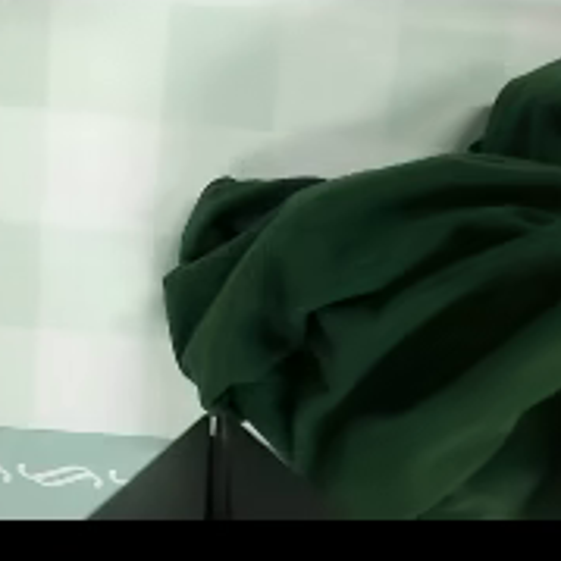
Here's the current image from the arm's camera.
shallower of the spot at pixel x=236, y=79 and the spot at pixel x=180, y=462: spot at pixel x=180, y=462
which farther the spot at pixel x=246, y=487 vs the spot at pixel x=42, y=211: spot at pixel x=42, y=211
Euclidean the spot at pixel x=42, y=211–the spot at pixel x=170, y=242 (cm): 5
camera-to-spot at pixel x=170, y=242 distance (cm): 27
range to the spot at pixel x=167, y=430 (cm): 29
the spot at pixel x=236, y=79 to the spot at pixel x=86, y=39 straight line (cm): 6
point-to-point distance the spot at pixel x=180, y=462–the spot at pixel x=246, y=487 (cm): 2
